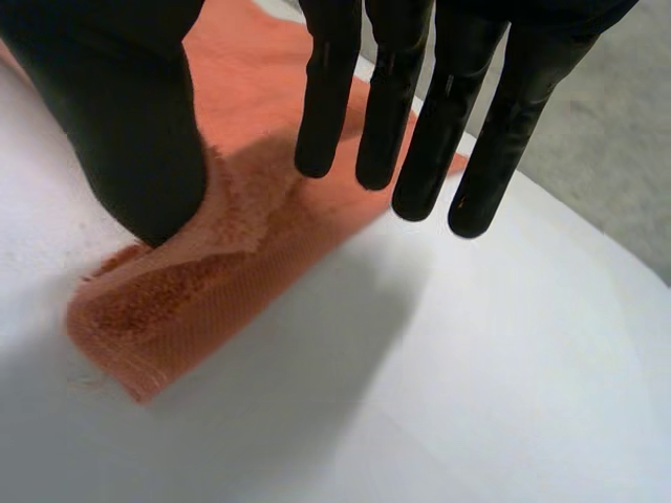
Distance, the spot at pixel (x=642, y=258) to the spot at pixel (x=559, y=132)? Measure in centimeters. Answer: Just about 21.4 cm.
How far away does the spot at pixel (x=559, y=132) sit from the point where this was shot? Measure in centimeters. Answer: Looks like 55.7 cm.
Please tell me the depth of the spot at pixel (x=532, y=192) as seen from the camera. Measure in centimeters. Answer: About 52.8 cm.
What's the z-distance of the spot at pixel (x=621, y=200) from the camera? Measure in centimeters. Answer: About 55.7 cm from the camera.
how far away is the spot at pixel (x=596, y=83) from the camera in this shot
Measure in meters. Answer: Roughly 0.520 m.
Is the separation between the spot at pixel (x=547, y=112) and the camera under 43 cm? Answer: no
